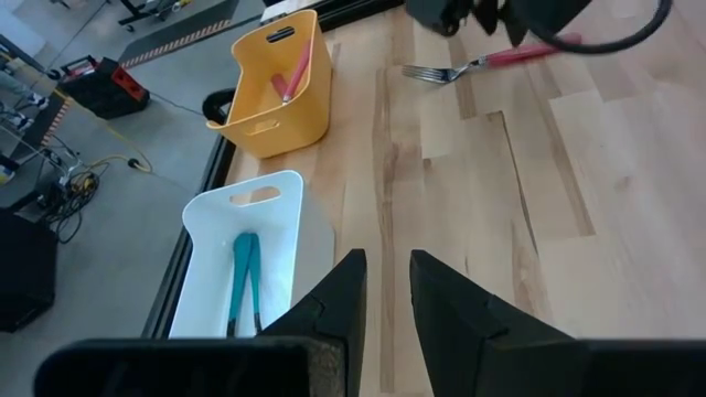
From the camera, how far is point (671, 46)?
Answer:
about 0.339 m
Which of the two, point (198, 203) or point (20, 43), is further from the camera?
Answer:
point (20, 43)
Taking depth into account, what's the distance between point (198, 203) and point (128, 54)?
Answer:
about 4.064 m
How far does point (271, 89) lie from the point of view of this shot?
Answer:
about 0.559 m
Between point (275, 201) and point (73, 176), which is further from where the shot was taken?
Answer:
point (73, 176)
